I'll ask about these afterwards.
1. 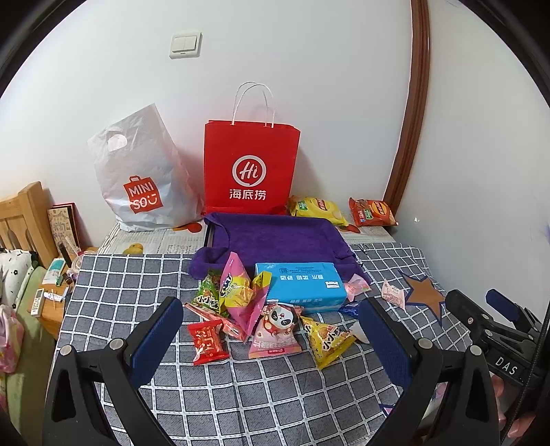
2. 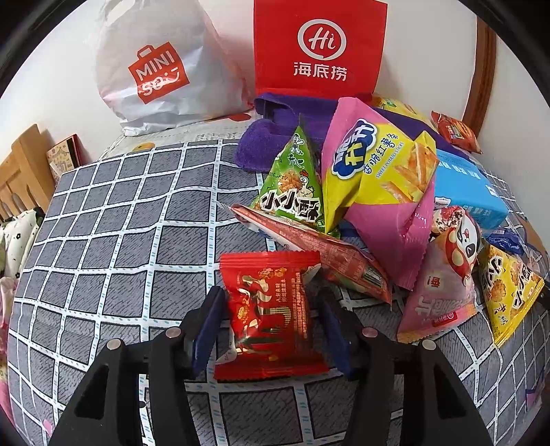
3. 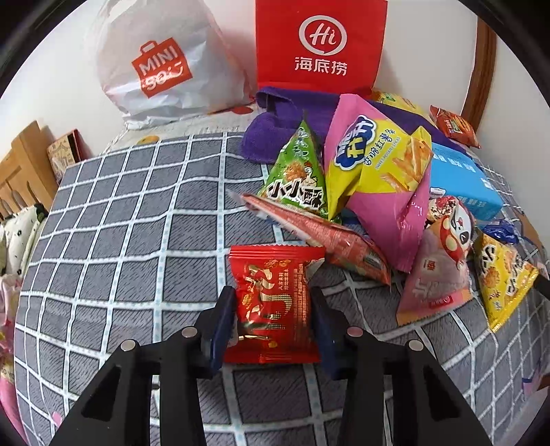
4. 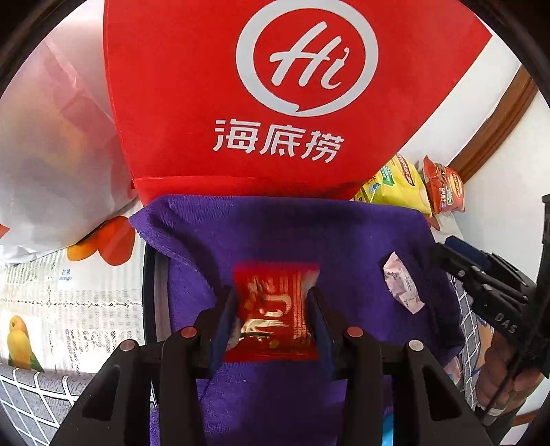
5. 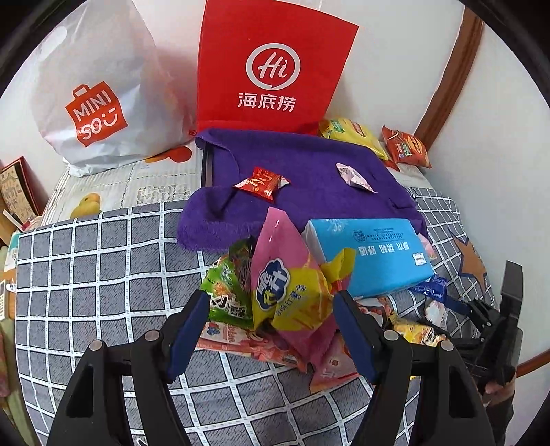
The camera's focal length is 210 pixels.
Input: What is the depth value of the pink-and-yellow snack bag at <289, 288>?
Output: 5.3 inches
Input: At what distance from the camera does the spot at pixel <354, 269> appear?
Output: 7.0 inches
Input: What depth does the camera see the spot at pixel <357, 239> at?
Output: 7.7 inches
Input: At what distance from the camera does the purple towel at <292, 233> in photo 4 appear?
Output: 7.9 inches
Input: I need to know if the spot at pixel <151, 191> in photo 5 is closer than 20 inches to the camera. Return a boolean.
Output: true
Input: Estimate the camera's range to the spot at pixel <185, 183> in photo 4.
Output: 6.1 inches
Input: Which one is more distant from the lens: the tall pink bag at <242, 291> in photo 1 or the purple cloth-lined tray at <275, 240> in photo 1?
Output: the purple cloth-lined tray
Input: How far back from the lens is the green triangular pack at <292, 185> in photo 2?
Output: 5.5 inches
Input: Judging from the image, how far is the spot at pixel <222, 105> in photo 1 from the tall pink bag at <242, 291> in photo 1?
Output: 20.1 inches
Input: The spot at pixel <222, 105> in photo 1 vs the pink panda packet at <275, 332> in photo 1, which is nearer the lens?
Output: the pink panda packet at <275, 332> in photo 1
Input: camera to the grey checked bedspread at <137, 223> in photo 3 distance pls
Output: 6.2 inches
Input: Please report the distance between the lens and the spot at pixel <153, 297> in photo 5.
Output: 7.1 inches
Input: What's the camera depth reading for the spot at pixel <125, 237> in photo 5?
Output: 8.0 inches
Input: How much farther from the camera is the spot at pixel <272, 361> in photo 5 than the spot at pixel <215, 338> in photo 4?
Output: 3.5 inches
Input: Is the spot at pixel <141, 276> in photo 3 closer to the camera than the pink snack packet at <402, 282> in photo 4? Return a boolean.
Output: true
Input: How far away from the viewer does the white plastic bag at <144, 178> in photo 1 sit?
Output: 16.2 inches
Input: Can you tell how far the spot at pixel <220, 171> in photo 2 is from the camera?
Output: 7.7 inches
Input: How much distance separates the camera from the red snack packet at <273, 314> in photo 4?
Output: 4.0 inches
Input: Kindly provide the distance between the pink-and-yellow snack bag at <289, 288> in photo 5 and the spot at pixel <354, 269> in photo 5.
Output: 3.0 inches
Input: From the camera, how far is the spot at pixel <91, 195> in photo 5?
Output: 9.0 inches
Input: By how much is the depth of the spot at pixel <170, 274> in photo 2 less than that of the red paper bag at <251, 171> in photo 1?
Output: 15.0 inches
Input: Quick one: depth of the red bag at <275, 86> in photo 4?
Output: 3.8 inches
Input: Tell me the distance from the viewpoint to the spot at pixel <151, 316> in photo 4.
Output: 4.8 inches
